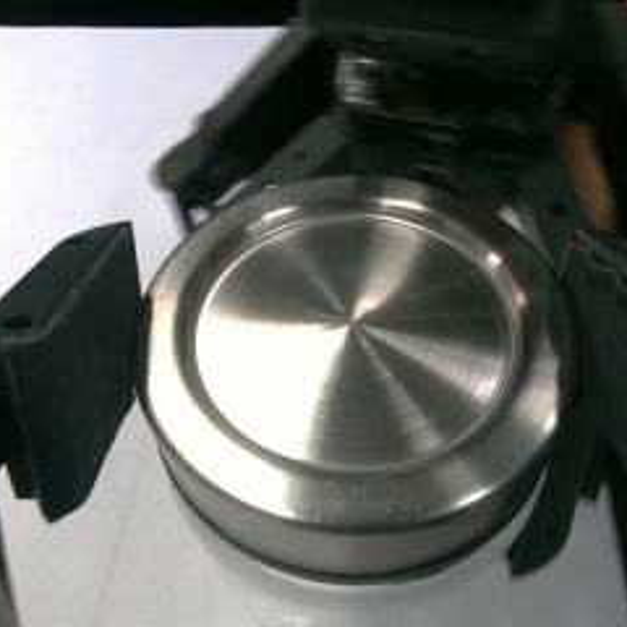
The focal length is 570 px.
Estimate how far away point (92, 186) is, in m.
0.365
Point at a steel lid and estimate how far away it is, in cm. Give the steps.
Location: (353, 385)
Endpoints: (142, 378), (568, 378)
Span in pixels = 568 - 142 = 426 px
Actual span ≈ 6.3 cm
Distance = focal length * actual span / span in pixels = 570 * 6.3 / 426 = 8.4 cm
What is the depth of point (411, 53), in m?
0.109
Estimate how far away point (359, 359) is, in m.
0.085
